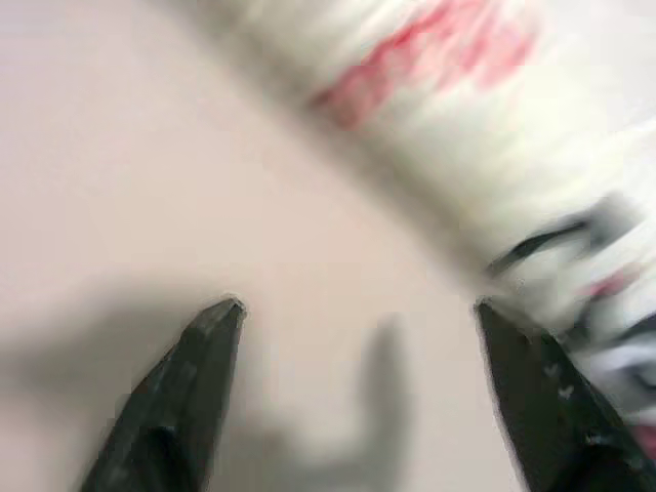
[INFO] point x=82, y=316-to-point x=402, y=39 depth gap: 4cm
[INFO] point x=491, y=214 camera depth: 17cm
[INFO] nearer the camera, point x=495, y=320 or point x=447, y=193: point x=495, y=320
